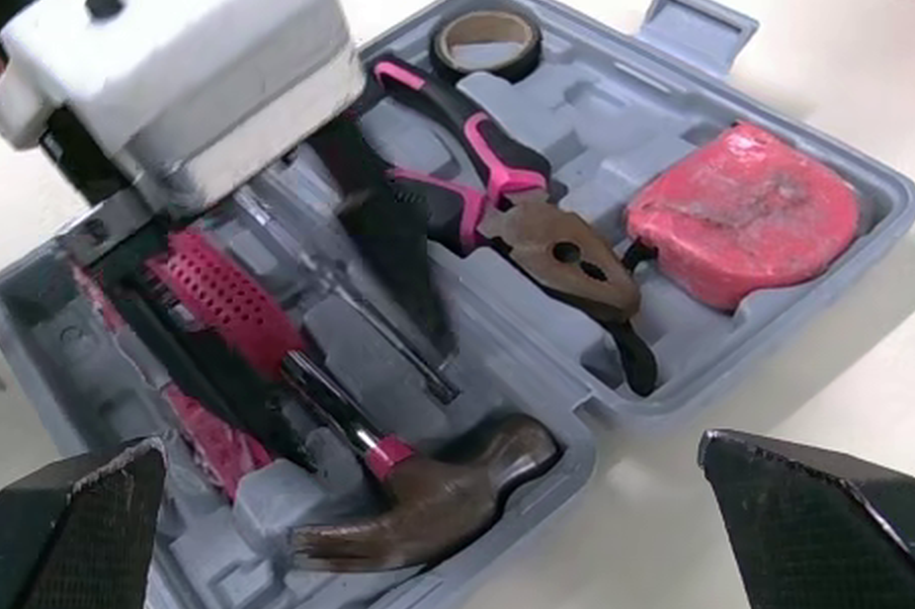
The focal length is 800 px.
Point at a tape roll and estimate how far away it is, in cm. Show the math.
Position in the image: (486, 41)
Opposite edges: (430, 45), (541, 45)
Apparent size = 541 − 430 = 111 px
True size ≈ 4.4 cm
Distance from the camera = focal length × true size ÷ apparent size = 800 × 4.4 ÷ 111 = 31.7 cm
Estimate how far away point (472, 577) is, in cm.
19.6
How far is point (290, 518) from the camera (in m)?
0.22
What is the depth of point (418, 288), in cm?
23.9
